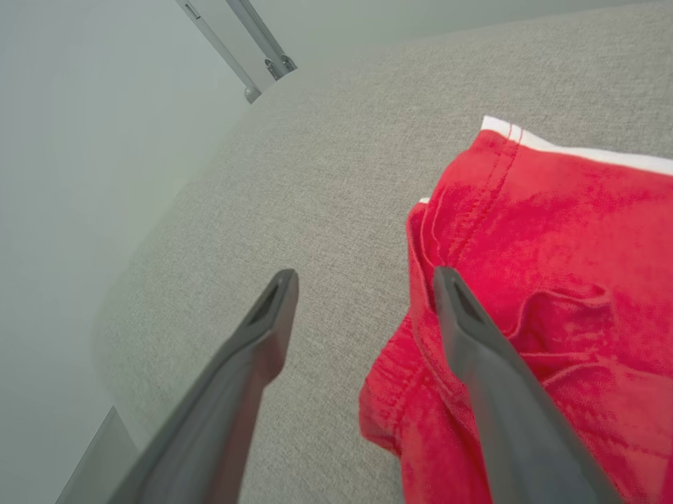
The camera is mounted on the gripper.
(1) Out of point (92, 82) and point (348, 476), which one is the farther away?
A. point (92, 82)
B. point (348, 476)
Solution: A
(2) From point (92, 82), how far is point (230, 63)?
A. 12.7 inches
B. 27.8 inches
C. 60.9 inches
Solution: A
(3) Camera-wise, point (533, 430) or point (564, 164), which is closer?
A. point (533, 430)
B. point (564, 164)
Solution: A
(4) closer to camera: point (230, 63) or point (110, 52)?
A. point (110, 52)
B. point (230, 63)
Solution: A
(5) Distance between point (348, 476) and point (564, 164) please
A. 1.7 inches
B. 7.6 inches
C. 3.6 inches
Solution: B
